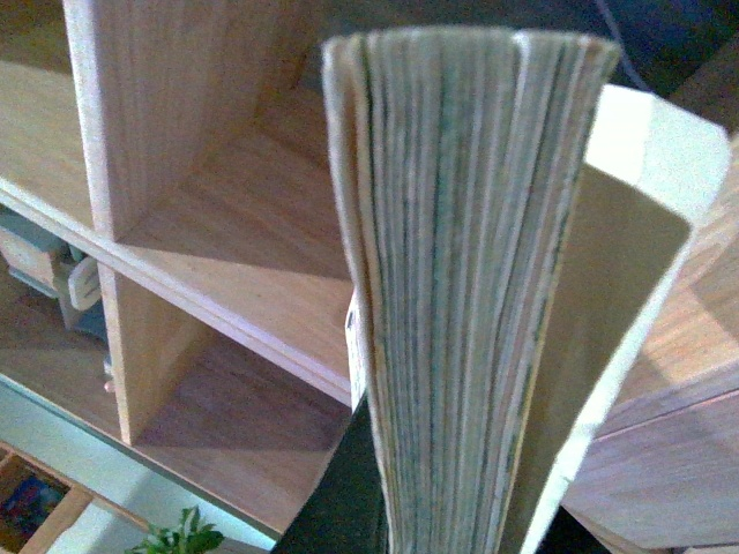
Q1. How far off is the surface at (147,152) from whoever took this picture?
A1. 32.7 centimeters

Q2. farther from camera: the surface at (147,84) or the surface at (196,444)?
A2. the surface at (196,444)

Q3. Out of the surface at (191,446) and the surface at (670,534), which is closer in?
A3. the surface at (670,534)

